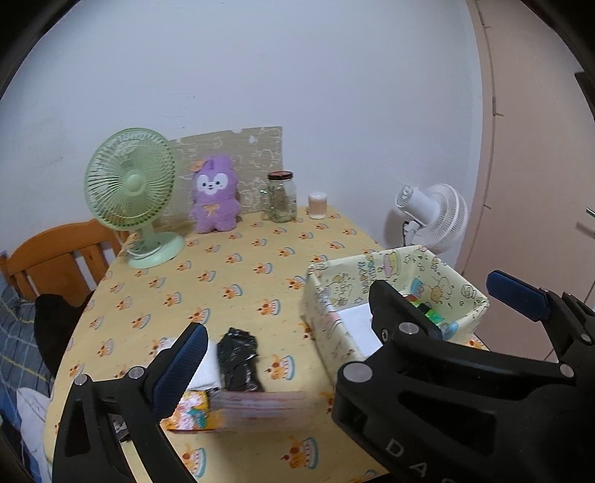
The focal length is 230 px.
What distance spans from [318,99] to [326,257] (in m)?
0.527

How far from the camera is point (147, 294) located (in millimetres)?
388

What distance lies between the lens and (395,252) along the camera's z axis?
1.037 ft

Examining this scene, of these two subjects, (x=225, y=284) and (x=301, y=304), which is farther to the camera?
(x=225, y=284)

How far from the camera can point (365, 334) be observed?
0.985 ft

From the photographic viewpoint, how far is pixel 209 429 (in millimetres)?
175

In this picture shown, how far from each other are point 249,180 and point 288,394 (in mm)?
637

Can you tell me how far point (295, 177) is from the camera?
72.9cm

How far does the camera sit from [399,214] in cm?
92.8

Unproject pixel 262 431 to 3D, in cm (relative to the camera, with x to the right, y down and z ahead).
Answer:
(-4.1, 18.4, 19.4)

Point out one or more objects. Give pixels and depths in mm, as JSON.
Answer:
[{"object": "pink striped packet", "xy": [264, 407], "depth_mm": 195}, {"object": "white folded cloth", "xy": [208, 366], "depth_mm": 245}, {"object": "black crumpled bag", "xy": [238, 359], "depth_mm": 242}, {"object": "yellow printed pack", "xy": [190, 411], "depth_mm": 185}, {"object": "yellow cartoon-print fabric box", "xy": [335, 282], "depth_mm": 304}]

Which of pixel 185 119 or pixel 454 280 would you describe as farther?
pixel 185 119

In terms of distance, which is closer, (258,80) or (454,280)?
(454,280)

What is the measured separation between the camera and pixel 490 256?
0.927 meters

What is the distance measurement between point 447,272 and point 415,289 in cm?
7.5

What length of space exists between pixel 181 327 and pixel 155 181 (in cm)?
30.2

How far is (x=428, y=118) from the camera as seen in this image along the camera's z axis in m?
0.721

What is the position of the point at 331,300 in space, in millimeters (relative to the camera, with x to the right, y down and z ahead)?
(43, 56, 317)
